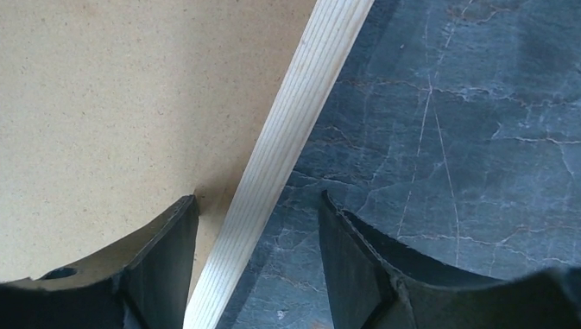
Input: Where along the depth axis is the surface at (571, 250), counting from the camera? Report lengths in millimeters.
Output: Roughly 148 millimeters from the viewpoint.
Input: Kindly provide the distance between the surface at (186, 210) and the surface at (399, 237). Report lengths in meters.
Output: Best guess: 0.087 meters.
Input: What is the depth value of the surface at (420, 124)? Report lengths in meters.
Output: The depth is 0.138 meters.
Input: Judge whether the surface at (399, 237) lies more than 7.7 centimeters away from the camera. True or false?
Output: True
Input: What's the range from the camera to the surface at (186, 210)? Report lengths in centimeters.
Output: Roughly 12.1 centimeters.
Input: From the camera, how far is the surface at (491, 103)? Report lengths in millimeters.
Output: Around 133 millimeters.
